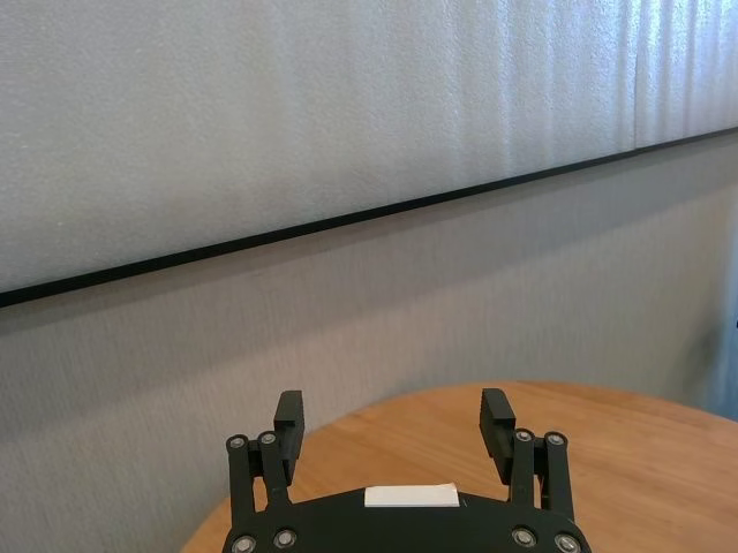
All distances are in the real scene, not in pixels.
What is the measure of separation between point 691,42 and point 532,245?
47.7cm

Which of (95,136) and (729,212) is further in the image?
(729,212)

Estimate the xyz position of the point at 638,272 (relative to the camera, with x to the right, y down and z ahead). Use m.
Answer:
(0.536, -0.017, 0.876)

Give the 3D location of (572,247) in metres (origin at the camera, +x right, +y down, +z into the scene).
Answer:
(0.347, -0.057, 0.748)

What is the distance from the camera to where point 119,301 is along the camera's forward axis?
16.15 inches

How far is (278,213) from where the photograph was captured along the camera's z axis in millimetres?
455

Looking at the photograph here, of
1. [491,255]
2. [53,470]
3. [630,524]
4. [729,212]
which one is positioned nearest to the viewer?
[630,524]

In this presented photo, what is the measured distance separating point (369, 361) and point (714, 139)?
89.5cm

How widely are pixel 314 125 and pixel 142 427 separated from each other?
346 millimetres

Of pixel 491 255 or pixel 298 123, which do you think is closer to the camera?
pixel 298 123

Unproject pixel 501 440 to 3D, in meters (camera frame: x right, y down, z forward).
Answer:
(0.045, 0.053, 0.149)

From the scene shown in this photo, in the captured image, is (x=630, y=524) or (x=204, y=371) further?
(x=204, y=371)

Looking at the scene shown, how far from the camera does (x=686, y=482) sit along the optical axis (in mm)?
389

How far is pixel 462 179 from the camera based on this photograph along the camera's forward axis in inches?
22.53

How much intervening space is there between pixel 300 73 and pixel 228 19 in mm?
77

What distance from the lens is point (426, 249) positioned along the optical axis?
1.930ft

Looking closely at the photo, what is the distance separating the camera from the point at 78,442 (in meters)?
0.413

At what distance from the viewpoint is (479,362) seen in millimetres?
680

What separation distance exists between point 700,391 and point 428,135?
109.4 cm

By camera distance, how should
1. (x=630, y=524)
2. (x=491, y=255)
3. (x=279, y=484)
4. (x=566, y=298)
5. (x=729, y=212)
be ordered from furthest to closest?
(x=729, y=212), (x=566, y=298), (x=491, y=255), (x=630, y=524), (x=279, y=484)

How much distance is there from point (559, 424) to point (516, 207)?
0.315 meters

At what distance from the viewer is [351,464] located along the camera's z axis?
477 millimetres

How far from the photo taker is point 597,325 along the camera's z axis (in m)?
0.834
